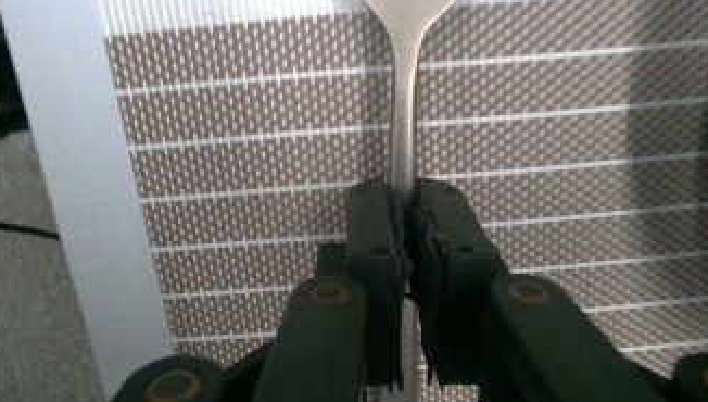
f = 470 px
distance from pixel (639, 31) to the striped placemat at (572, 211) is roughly 4.3 cm
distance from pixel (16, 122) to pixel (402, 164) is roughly 37.9 cm
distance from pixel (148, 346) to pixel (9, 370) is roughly 109.9 cm
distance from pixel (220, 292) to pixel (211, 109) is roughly 4.6 cm
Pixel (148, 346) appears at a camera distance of 12.7 cm.
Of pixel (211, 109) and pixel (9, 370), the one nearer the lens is pixel (211, 109).
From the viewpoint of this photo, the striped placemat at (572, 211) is 11.4 cm away.
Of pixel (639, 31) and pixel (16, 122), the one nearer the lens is pixel (639, 31).
